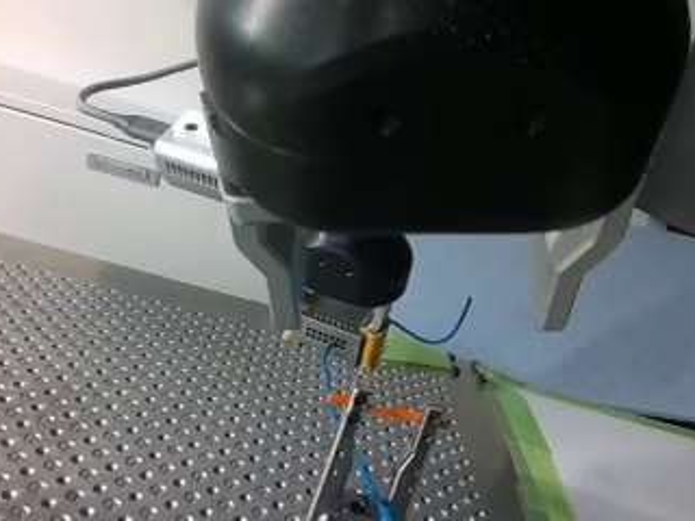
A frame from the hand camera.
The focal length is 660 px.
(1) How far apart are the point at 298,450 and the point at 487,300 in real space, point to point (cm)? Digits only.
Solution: 47
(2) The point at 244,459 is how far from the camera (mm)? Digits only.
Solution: 433
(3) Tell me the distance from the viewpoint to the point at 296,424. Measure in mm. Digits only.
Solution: 489
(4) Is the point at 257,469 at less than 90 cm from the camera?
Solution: Yes
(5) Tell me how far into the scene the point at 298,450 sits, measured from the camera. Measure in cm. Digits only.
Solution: 46
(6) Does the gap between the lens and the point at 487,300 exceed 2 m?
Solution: No
